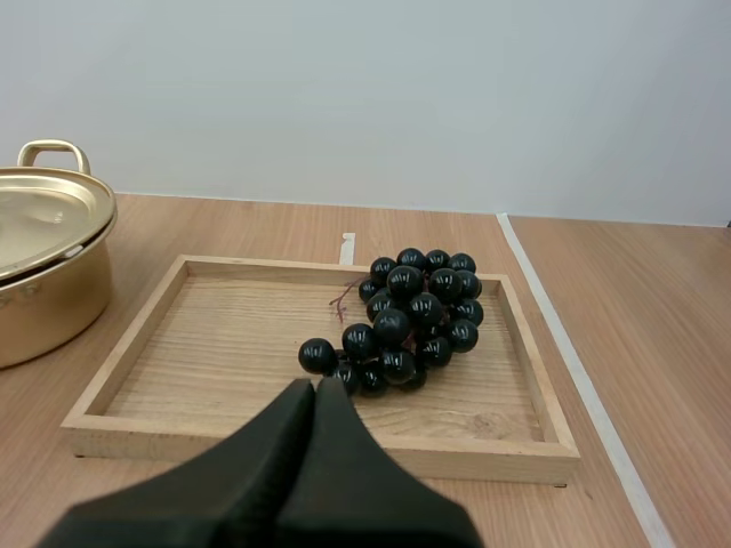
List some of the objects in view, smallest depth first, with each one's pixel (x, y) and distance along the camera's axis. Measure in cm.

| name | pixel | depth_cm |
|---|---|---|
| black grape bunch | [422, 309] | 25.4 |
| gold pot | [55, 225] | 28.6 |
| wooden tray | [217, 339] | 29.6 |

